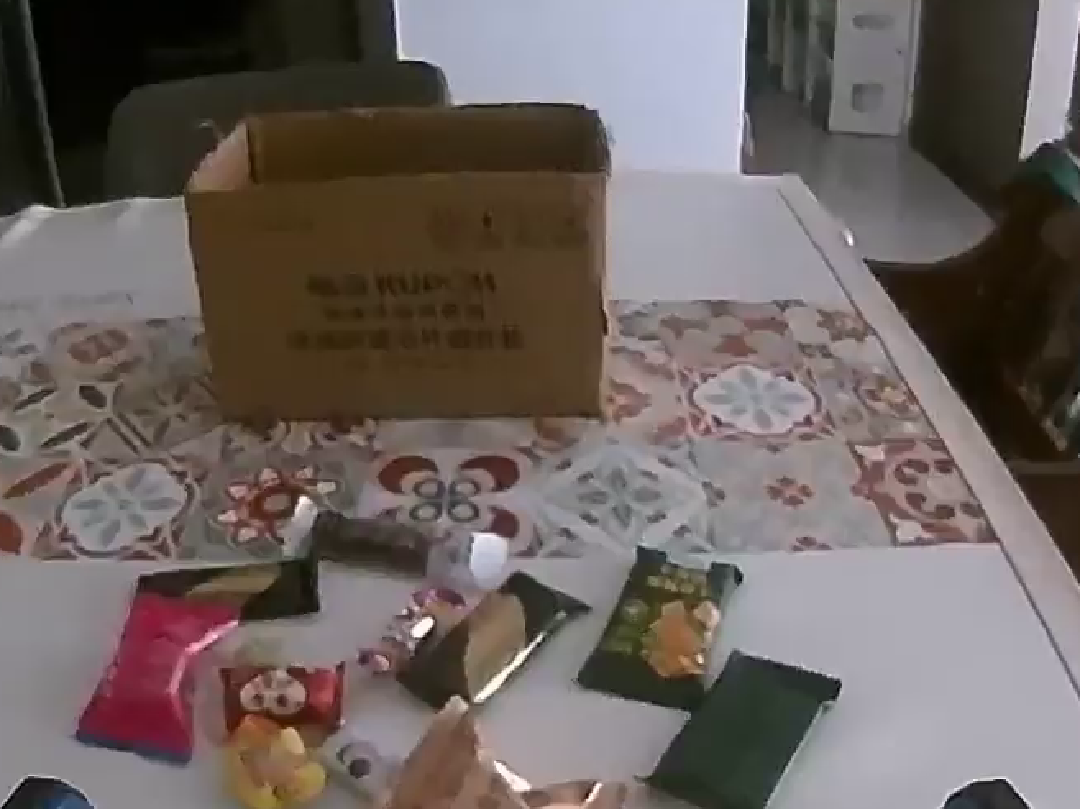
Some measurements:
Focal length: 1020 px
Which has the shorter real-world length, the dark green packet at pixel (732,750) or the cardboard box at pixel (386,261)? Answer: dark green packet
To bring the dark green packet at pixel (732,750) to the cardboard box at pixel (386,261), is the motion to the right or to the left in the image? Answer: left
